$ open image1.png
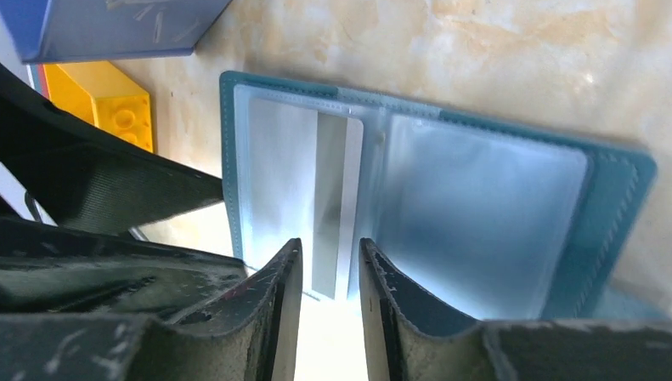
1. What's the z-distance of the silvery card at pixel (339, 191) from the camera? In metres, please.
0.15
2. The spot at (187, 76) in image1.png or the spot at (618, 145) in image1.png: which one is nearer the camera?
spot at (618, 145) in image1.png
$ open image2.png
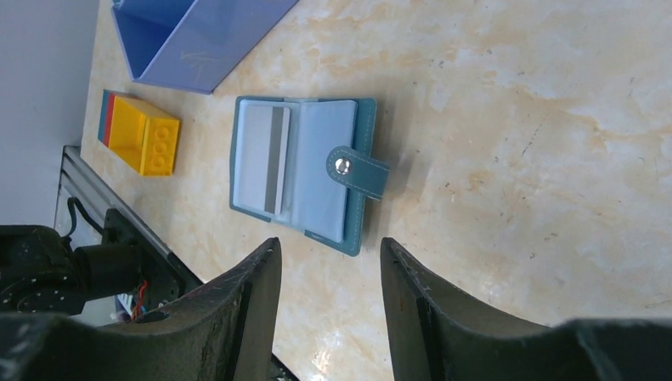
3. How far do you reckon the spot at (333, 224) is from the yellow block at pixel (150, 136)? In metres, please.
0.24
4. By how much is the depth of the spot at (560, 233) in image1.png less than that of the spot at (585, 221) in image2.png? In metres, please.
0.07
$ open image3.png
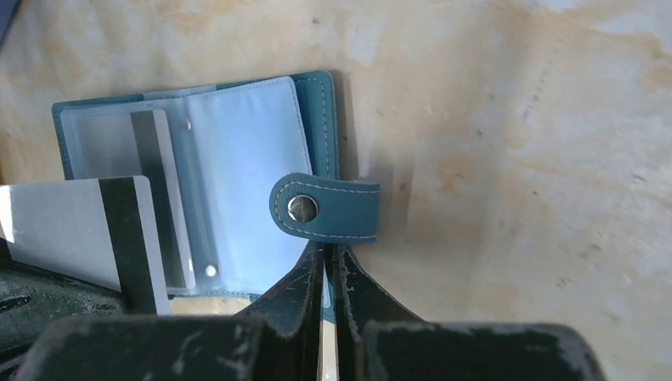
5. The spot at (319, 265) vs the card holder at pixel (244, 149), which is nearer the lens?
spot at (319, 265)
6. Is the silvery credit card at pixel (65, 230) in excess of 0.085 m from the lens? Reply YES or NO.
YES.
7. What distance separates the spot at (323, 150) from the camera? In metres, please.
0.14
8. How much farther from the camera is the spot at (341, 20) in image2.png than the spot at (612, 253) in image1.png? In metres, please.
0.17
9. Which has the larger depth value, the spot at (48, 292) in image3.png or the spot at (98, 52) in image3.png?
spot at (98, 52) in image3.png
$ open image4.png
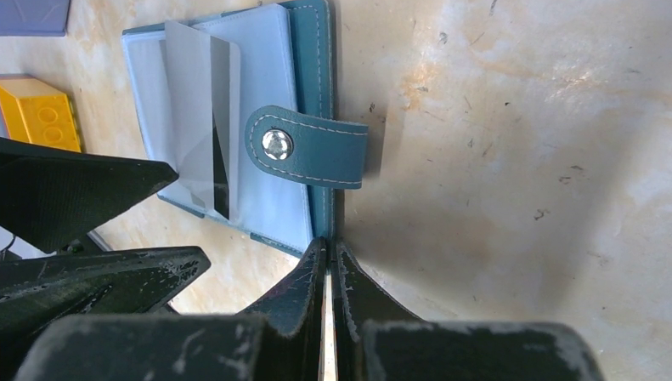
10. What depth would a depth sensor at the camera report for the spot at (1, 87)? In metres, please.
0.32
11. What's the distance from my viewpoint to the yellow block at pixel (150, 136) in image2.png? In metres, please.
0.38
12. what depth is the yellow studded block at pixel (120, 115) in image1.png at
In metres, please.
0.23
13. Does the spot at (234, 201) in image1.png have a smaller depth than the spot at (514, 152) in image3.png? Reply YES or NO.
NO.
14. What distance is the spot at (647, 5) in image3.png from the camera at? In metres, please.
0.09
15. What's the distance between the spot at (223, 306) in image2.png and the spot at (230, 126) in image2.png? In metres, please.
0.29
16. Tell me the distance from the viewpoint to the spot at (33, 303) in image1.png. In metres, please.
0.12
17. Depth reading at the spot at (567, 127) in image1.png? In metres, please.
0.10
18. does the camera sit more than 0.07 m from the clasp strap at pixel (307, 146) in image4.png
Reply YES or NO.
YES.
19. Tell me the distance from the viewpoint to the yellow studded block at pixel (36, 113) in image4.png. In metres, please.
0.29
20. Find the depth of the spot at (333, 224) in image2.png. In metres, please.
0.25
